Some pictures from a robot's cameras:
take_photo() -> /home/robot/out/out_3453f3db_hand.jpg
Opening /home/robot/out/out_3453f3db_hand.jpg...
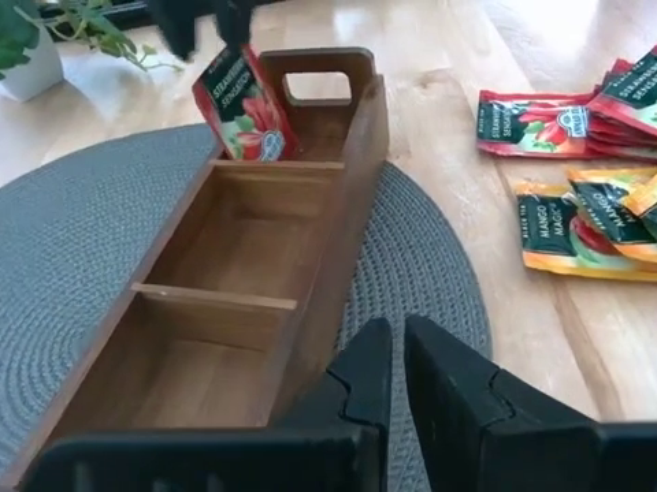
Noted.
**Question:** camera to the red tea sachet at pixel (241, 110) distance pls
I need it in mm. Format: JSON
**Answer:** {"value_mm": 236}

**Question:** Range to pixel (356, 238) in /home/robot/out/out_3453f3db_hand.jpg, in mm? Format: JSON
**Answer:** {"value_mm": 222}

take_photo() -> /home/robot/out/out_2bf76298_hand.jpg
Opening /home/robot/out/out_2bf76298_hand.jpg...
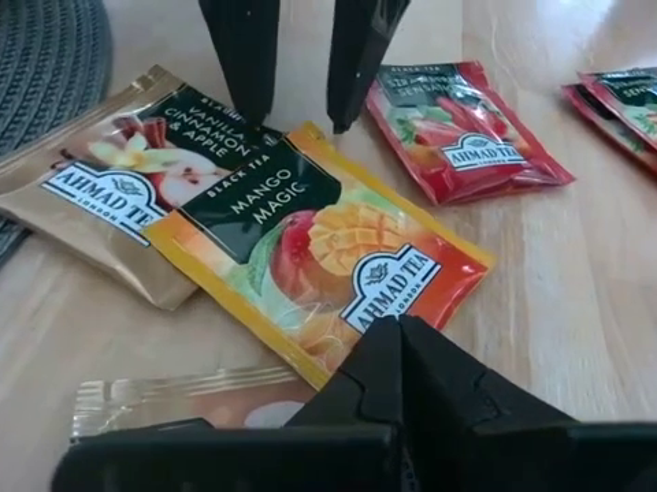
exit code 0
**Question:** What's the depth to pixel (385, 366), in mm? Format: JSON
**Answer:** {"value_mm": 77}

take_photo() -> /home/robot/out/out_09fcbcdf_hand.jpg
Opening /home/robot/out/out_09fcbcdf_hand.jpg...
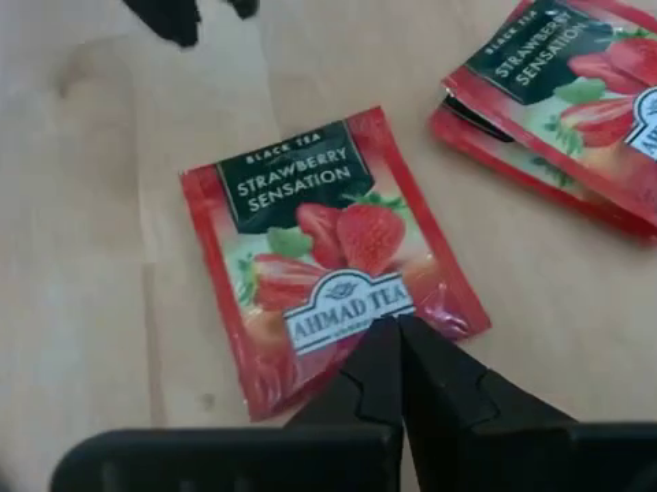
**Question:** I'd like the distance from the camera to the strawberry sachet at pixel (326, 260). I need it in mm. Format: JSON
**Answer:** {"value_mm": 121}

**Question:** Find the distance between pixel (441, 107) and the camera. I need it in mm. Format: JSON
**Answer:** {"value_mm": 138}

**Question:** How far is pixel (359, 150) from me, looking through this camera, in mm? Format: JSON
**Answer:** {"value_mm": 135}

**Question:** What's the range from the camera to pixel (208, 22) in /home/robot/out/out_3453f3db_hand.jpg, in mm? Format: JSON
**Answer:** {"value_mm": 487}

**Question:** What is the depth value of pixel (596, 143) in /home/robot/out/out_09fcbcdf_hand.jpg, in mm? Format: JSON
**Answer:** {"value_mm": 119}

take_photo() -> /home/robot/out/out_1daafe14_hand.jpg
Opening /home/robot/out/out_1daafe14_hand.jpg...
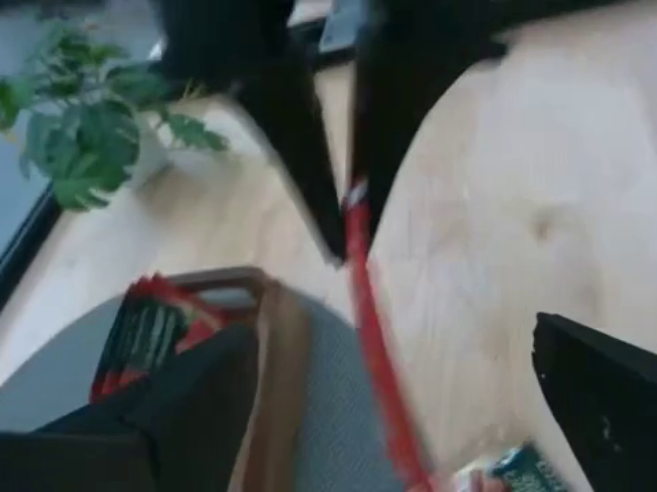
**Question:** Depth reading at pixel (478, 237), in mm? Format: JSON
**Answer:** {"value_mm": 276}

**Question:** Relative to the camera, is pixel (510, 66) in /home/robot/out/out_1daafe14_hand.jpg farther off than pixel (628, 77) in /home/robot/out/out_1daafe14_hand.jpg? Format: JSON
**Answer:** {"value": true}

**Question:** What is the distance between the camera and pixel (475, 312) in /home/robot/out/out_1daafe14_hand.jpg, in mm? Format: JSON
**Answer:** {"value_mm": 249}

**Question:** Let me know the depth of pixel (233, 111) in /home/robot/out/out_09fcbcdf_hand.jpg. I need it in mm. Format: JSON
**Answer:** {"value_mm": 151}

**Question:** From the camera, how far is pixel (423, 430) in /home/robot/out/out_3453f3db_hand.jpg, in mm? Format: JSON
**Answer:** {"value_mm": 87}

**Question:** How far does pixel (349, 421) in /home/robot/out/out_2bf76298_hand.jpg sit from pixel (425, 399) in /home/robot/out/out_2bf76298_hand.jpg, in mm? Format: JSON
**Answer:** {"value_mm": 23}

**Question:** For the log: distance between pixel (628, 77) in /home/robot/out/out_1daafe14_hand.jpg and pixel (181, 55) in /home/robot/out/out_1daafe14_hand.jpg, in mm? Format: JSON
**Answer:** {"value_mm": 332}

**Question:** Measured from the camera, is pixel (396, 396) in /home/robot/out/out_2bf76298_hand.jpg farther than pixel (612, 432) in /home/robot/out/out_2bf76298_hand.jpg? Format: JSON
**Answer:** {"value": true}

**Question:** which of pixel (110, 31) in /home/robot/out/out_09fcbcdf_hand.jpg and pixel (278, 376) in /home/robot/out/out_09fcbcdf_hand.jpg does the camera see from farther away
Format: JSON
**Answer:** {"value": "pixel (110, 31) in /home/robot/out/out_09fcbcdf_hand.jpg"}

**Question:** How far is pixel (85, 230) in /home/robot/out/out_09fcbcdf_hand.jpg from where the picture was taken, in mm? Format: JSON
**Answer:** {"value_mm": 138}

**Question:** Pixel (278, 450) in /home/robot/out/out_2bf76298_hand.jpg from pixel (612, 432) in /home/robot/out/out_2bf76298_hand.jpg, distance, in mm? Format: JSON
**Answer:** {"value_mm": 27}

